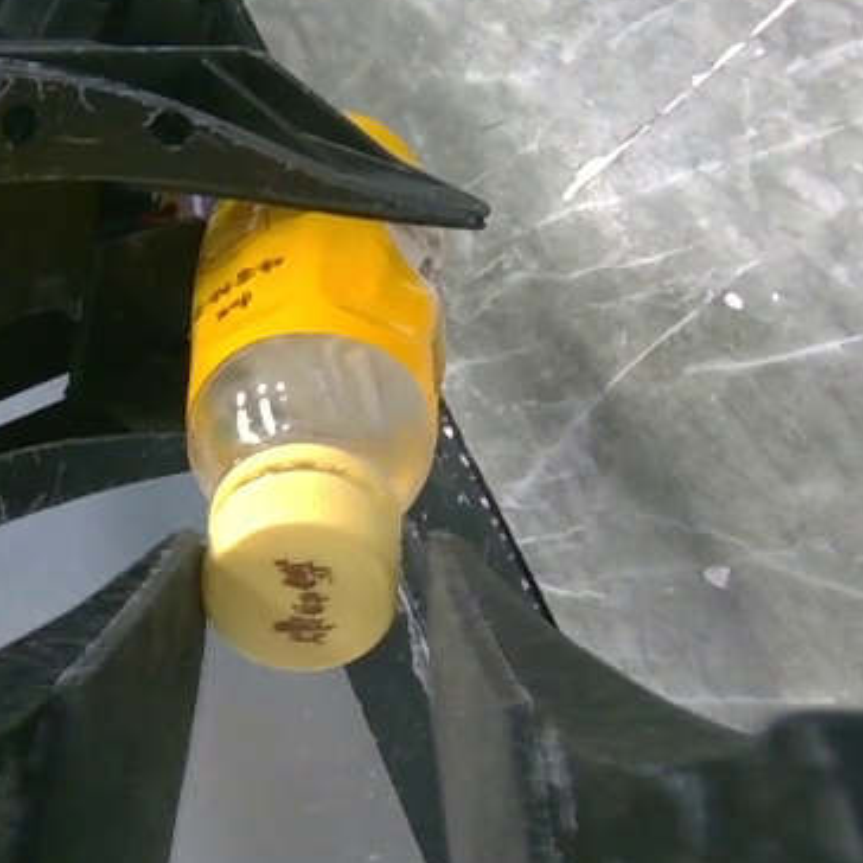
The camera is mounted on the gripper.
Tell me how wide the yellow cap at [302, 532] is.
2.7 cm wide.
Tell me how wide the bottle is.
4.6 cm wide.
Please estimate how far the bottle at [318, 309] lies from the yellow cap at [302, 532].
The distance is about 5.7 cm.
